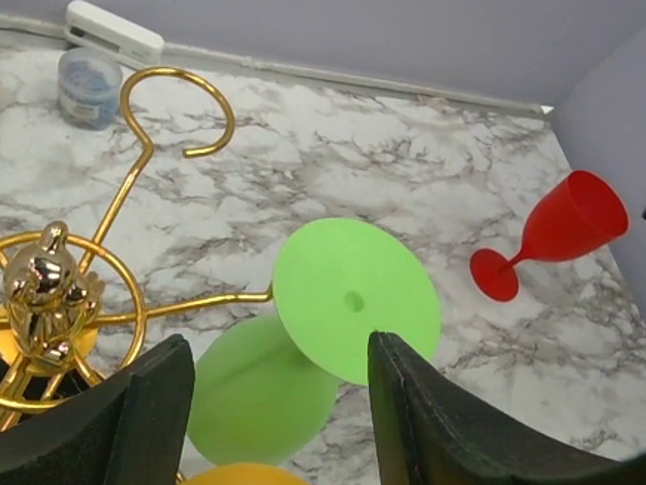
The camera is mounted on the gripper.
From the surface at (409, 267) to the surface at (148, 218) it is 37.4cm.
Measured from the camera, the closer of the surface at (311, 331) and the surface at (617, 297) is the surface at (311, 331).
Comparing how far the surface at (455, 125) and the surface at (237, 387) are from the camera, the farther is the surface at (455, 125).
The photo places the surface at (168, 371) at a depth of 11.9cm.
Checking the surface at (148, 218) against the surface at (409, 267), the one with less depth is the surface at (409, 267).
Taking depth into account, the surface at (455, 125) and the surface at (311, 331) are 70.1cm apart.
